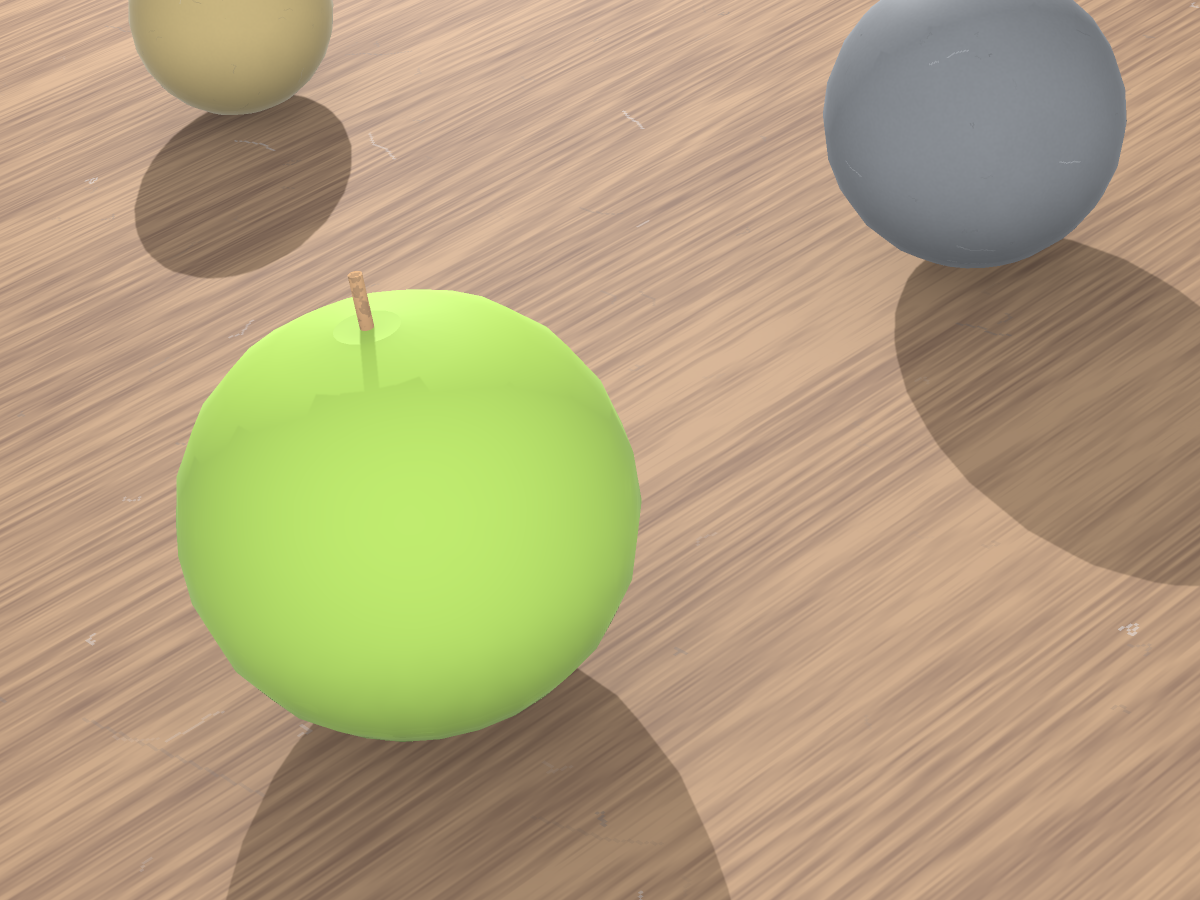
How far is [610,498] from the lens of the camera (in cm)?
43.0

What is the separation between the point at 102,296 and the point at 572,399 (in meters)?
0.237

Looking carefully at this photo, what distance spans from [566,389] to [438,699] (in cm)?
5.6

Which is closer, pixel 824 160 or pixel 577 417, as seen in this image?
pixel 577 417

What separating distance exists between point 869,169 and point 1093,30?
57 millimetres

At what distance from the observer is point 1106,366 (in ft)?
1.738

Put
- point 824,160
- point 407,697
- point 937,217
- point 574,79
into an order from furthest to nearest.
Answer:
1. point 574,79
2. point 824,160
3. point 937,217
4. point 407,697

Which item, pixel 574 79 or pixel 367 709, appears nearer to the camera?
pixel 367 709

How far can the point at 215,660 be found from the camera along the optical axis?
48.8cm

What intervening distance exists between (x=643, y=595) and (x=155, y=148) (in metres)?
0.283

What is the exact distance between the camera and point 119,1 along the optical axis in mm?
816

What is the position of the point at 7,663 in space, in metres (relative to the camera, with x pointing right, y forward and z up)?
(-0.116, 0.498, -0.042)

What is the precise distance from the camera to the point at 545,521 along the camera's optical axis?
0.418 m

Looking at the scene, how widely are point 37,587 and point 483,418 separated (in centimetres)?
14.5

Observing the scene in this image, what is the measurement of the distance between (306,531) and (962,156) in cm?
19.0

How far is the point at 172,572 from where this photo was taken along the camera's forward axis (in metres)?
0.517

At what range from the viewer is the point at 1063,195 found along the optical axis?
543mm

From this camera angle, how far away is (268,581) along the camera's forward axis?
1.366ft

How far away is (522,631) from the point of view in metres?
0.420

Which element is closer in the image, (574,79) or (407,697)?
(407,697)

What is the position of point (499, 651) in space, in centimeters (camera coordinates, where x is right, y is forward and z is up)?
(-1.7, 42.1, -3.3)

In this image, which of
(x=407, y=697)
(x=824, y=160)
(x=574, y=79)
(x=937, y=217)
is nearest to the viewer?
(x=407, y=697)

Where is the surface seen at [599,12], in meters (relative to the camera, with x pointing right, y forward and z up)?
(0.000, 0.744, 0.128)
